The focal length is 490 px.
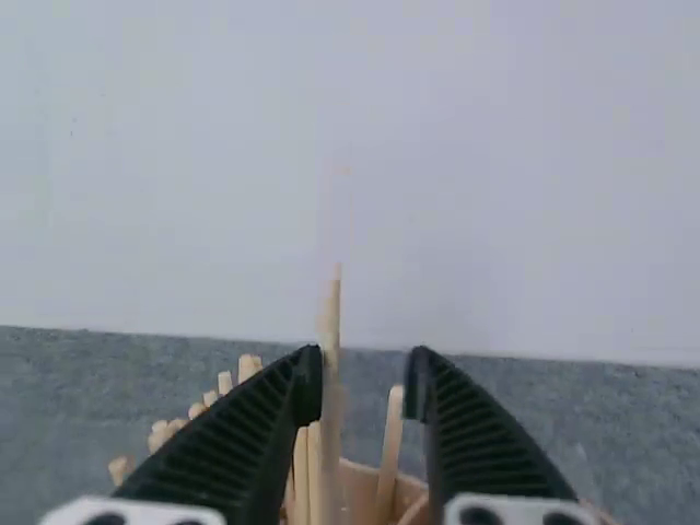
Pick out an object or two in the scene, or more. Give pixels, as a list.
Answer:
- upright stick [330,317]

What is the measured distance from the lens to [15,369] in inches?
16.18

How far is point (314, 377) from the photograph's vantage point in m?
0.120

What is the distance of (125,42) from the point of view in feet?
1.097

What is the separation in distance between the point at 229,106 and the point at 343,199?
11.0cm

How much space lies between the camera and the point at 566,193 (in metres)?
0.397

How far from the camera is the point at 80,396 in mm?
394

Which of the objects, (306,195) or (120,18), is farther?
(306,195)

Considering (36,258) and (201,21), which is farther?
(36,258)

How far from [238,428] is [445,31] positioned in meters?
0.313

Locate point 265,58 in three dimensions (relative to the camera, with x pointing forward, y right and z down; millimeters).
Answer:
(340, -65, -140)

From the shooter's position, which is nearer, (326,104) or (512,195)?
(326,104)

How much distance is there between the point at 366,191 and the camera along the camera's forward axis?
39.4 centimetres

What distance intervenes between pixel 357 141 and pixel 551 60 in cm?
14.6

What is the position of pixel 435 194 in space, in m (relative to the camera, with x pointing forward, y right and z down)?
(0.396, 0.061, -0.056)

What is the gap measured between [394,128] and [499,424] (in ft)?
0.996

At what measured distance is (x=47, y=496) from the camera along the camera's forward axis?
1.056ft

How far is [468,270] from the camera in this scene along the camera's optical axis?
0.435 m
